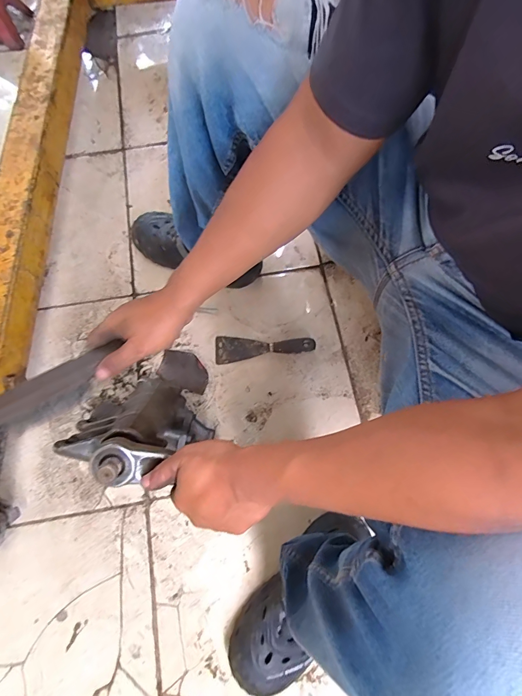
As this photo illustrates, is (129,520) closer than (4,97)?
Yes

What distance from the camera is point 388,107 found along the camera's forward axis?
270 millimetres

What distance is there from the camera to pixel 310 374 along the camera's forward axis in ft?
2.278

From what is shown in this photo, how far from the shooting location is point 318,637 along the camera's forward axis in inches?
13.48

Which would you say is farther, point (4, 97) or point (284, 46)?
point (4, 97)

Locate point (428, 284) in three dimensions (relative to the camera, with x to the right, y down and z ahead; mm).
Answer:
(170, -64, 358)

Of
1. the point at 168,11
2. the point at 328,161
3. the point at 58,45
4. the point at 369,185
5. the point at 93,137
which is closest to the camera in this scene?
the point at 328,161

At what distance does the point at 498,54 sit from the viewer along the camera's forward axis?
186 millimetres

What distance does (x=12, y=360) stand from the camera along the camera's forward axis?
553mm

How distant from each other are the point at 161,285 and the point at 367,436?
622mm

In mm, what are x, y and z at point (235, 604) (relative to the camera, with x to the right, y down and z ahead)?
(-40, 413, 570)

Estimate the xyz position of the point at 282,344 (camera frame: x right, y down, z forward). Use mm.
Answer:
(43, -7, 692)

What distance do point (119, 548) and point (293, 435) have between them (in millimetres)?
352

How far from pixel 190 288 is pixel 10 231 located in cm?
41.7

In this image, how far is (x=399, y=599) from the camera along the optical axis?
0.700 ft

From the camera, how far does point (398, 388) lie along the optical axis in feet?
1.119

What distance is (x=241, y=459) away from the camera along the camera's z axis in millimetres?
315

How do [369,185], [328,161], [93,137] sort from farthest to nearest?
[93,137]
[369,185]
[328,161]

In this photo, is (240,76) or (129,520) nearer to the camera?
(240,76)

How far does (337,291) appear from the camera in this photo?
29.51 inches

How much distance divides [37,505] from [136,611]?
0.244 m

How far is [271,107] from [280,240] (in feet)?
0.437

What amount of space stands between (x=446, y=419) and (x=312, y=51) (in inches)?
13.51
